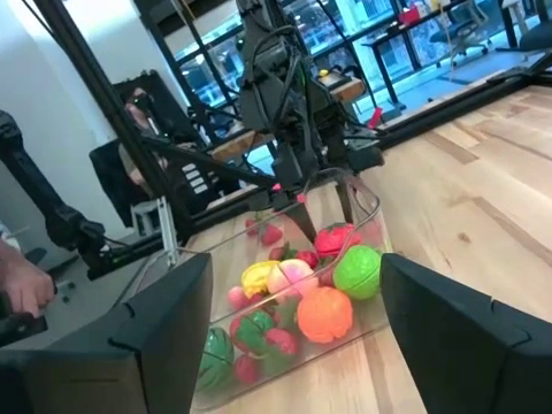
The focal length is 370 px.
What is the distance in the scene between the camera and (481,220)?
402 millimetres

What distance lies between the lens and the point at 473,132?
610 mm

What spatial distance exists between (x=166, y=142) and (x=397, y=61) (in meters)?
3.333

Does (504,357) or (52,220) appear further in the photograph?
(52,220)

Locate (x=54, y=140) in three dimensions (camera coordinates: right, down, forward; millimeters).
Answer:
(-2268, -678, 3774)

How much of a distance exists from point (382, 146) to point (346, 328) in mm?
499

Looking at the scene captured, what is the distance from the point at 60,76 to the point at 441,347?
432.6cm

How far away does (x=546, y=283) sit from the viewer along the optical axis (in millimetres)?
295

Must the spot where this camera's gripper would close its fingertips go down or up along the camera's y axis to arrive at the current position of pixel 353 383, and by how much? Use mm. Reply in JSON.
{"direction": "down", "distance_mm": 121}

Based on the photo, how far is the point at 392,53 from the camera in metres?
3.499

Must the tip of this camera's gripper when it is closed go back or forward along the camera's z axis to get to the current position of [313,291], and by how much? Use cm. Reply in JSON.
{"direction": "forward", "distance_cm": 19.4}

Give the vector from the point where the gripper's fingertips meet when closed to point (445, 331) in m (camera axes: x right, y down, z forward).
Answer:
(0.026, 0.007, -0.033)

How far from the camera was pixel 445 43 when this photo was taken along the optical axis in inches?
137.64

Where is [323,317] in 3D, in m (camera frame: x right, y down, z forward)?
(0.039, 0.092, 0.311)

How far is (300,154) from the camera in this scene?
43.5 cm

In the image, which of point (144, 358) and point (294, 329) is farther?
point (294, 329)

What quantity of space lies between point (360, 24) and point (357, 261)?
11.761 feet

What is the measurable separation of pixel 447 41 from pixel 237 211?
353.2cm

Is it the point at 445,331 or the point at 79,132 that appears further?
the point at 79,132

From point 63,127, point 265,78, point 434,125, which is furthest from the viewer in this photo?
point 63,127

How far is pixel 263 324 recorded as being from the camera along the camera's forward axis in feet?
1.019

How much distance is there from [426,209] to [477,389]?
1.417 feet

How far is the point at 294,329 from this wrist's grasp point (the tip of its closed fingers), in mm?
223

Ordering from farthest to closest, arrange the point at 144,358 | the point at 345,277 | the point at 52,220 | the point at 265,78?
the point at 52,220
the point at 265,78
the point at 345,277
the point at 144,358

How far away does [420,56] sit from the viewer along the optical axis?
138.90 inches

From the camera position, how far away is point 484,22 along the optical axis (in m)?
3.442

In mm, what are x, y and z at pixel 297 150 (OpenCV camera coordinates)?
(25, -67, 440)
